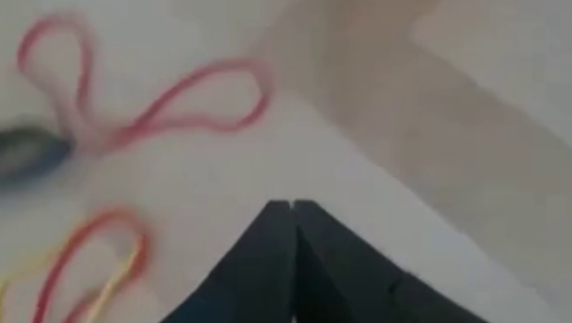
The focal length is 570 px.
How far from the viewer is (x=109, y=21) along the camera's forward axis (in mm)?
259

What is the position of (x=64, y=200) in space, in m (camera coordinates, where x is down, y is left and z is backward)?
(0.016, 0.093, -0.231)

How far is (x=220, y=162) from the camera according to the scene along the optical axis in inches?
8.82

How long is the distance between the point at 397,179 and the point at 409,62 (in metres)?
0.048

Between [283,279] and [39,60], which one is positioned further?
[39,60]

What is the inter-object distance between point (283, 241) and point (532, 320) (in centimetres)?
13.1

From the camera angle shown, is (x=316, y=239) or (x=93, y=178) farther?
(x=93, y=178)

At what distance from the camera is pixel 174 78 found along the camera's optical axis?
24.2cm

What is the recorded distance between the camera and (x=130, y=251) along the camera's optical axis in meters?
0.218

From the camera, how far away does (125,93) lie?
244 millimetres

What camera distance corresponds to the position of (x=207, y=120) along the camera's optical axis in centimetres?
23.2

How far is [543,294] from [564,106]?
66 mm

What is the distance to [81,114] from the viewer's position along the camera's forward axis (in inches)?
9.60

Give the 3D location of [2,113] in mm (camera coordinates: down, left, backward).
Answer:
(-22, 132, -252)

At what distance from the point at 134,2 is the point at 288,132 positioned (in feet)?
0.337

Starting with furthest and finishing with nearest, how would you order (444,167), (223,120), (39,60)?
(39,60) > (223,120) > (444,167)

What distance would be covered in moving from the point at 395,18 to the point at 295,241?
162 mm

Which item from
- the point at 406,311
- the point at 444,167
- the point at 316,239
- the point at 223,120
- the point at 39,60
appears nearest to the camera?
the point at 406,311

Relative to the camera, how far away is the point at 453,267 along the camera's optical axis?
19.6cm

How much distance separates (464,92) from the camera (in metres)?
0.216

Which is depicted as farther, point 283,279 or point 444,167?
point 444,167

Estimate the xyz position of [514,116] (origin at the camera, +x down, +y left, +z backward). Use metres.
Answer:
(-0.016, -0.081, -0.210)

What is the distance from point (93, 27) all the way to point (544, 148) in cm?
19.6
